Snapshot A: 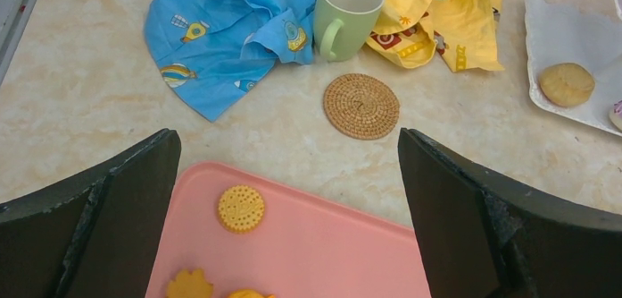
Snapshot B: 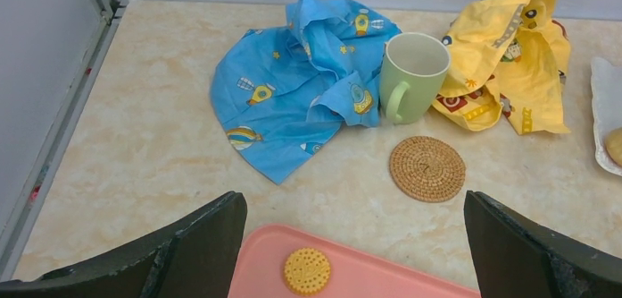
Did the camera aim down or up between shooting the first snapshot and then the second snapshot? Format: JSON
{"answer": "up"}
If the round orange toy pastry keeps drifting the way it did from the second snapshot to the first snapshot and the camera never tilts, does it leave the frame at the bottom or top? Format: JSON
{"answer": "top"}
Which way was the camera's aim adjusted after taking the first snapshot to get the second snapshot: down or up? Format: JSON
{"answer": "up"}
